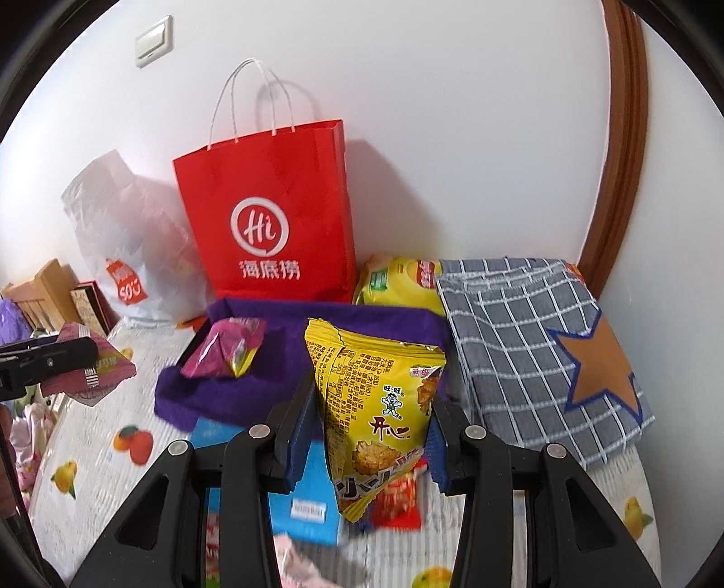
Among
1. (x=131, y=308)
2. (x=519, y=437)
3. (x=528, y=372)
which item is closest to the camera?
(x=519, y=437)

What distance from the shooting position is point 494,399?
9.71 inches

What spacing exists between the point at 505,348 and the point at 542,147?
32.8 cm

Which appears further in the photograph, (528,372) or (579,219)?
(579,219)

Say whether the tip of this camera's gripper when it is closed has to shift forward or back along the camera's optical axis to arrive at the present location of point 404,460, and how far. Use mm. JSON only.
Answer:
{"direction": "back", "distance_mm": 38}

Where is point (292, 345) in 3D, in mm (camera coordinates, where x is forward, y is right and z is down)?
(374, -105, 52)

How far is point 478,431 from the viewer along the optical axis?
7.5 centimetres

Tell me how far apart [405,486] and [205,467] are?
20.2 centimetres

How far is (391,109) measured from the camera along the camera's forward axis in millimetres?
321

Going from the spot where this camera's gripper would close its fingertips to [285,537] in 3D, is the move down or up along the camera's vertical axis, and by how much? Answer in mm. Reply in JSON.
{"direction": "down", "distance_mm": 134}

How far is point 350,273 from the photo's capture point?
402 millimetres

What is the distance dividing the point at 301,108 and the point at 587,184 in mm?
497

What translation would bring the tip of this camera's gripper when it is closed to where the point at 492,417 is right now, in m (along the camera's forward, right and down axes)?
(0.103, 0.118, 0.068)

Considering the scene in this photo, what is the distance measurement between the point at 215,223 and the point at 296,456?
0.354 meters

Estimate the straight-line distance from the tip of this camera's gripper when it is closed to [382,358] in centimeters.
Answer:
4.3

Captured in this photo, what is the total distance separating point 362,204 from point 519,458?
0.416 meters

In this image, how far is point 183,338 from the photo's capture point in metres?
0.388

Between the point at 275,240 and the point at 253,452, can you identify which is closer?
the point at 253,452

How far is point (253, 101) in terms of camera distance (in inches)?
11.99

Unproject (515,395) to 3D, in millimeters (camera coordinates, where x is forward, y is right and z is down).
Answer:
(263, 160, 96)

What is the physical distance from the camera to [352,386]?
9.2 cm

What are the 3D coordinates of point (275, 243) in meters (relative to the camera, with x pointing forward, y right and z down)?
(0.344, -0.121, -0.084)

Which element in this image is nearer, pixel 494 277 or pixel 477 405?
pixel 477 405

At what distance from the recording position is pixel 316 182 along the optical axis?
284mm

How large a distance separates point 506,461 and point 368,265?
1.323 feet

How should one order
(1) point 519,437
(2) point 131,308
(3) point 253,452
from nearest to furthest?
(3) point 253,452 < (1) point 519,437 < (2) point 131,308

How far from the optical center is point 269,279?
38.5 cm
